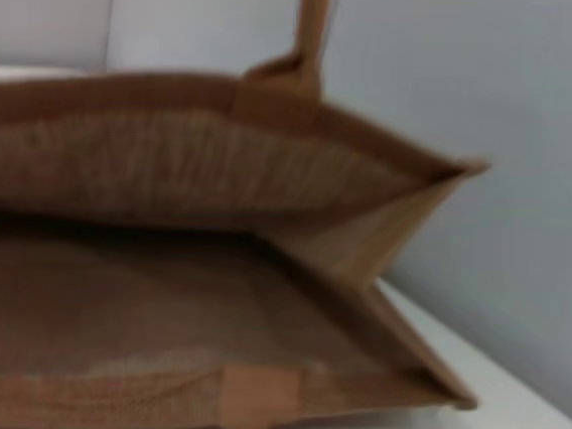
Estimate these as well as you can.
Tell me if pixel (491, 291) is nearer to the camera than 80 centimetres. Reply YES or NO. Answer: YES.
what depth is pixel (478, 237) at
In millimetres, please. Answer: 460 millimetres.
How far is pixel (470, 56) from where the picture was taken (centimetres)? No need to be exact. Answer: 45 centimetres.
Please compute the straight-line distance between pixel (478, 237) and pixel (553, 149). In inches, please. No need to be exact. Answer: 3 inches.
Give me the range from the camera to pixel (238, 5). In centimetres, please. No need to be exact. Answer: 68 centimetres.
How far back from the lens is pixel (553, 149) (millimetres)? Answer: 409 millimetres.
